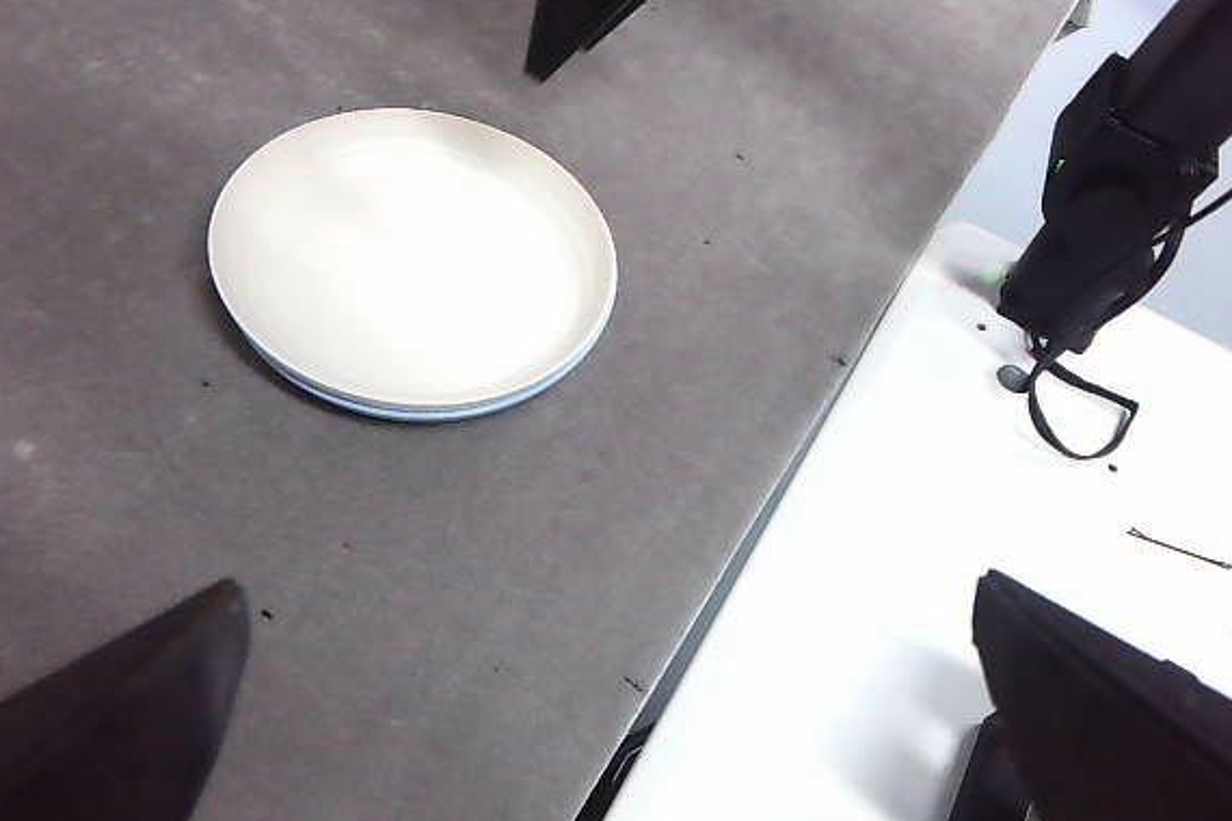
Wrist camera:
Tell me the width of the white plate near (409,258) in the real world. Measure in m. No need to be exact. Roughly 0.20 m.
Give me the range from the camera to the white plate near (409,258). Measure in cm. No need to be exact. Looks like 53 cm.
